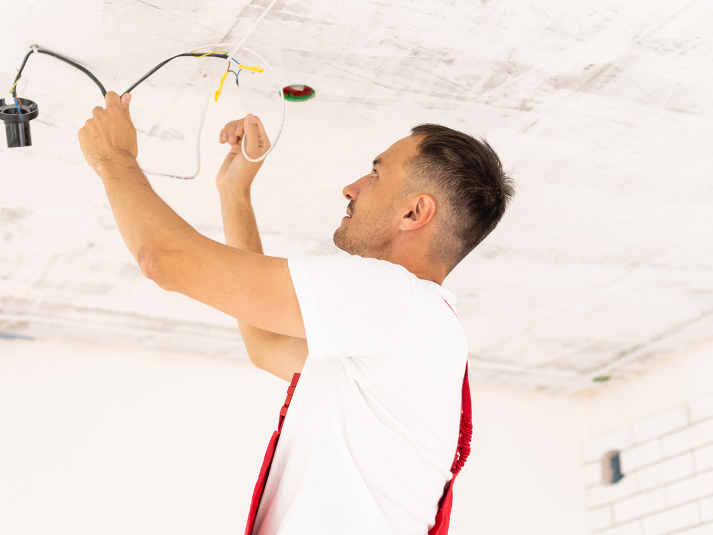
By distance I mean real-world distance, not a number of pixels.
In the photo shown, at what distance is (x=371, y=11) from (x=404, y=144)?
239mm

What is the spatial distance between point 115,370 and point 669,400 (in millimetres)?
2009

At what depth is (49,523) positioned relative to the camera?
8.30 ft

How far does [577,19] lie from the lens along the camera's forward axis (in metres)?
1.43

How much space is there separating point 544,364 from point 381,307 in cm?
213

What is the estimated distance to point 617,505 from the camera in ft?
10.4

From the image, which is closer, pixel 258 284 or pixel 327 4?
pixel 258 284

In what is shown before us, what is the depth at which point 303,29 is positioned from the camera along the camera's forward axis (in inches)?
58.2

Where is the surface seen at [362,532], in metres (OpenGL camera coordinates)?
(0.01, -0.37, -1.15)

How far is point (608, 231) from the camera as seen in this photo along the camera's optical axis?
2.15 meters

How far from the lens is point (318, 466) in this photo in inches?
45.5

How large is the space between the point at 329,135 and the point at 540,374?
70.0 inches

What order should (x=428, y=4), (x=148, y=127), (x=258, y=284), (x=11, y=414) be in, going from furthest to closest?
(x=11, y=414)
(x=148, y=127)
(x=428, y=4)
(x=258, y=284)

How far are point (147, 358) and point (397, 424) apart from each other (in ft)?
6.08

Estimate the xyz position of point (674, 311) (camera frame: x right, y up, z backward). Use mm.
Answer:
(1024, -142, -2643)

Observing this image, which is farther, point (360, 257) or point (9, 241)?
point (9, 241)

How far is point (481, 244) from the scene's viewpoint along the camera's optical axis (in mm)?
2193

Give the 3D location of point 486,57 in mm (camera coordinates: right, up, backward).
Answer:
(244, 394, -1534)

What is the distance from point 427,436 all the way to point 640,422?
85.3 inches

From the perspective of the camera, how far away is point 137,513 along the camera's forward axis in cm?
263

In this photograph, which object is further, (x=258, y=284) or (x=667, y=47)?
(x=667, y=47)

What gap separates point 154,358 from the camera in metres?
2.89

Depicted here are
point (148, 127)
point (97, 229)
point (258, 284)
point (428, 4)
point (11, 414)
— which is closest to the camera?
point (258, 284)
